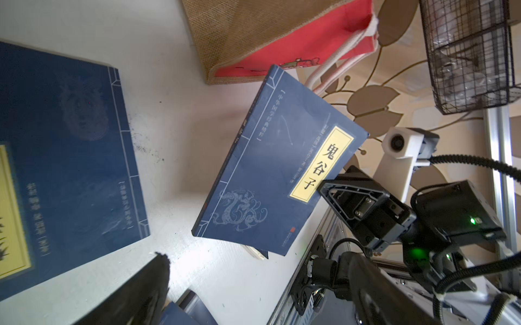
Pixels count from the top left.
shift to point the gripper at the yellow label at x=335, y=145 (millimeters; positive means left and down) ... -92, -5
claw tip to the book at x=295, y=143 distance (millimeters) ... 136
